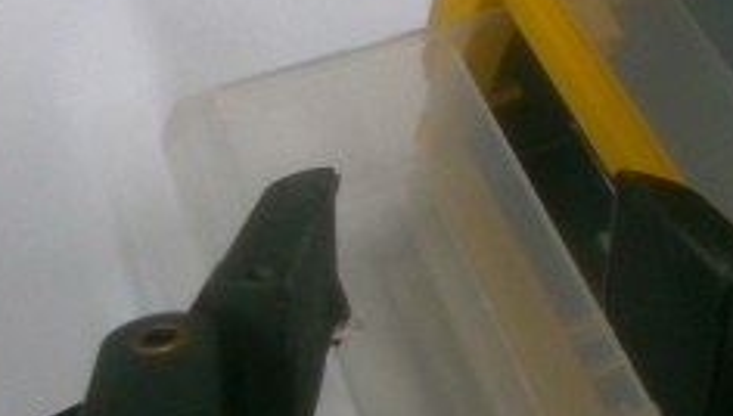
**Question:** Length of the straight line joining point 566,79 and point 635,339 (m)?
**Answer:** 0.086 meters

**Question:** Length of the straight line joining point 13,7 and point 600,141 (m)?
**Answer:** 0.267 meters

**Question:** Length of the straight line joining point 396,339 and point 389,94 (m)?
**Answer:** 0.097 meters

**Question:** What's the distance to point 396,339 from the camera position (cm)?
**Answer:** 25.0 centimeters

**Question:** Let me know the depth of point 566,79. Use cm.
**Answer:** 16.4 centimeters

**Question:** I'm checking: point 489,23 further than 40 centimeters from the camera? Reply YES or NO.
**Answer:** NO

